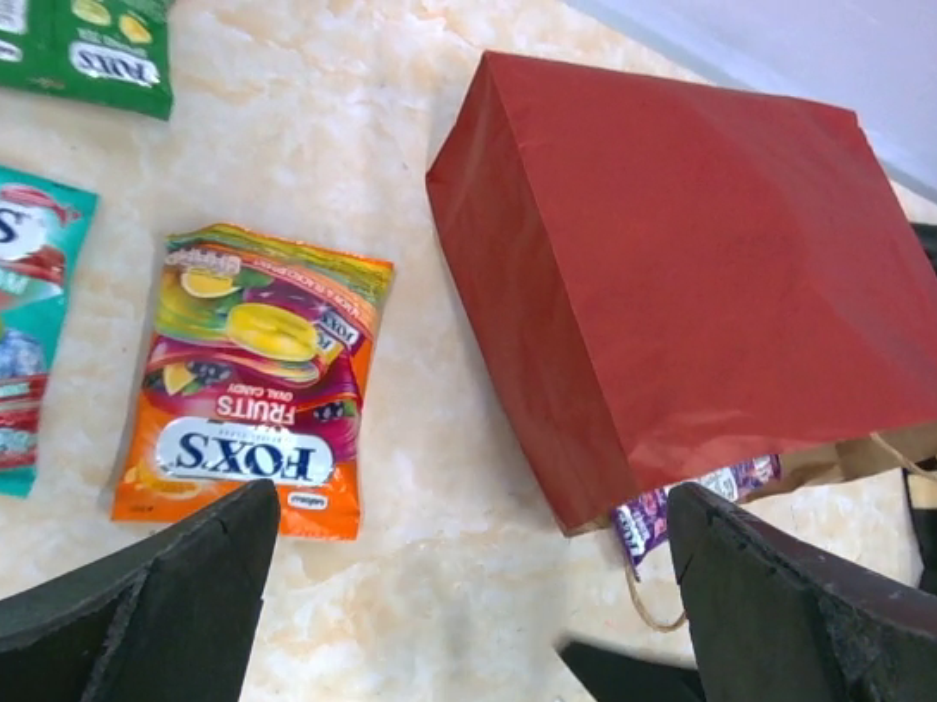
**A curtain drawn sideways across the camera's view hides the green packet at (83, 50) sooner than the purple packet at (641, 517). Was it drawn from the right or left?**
left

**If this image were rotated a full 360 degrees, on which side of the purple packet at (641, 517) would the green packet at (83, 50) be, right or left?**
left

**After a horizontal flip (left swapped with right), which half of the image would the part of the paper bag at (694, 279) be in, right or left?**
left

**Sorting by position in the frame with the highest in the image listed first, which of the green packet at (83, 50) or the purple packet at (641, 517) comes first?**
the green packet

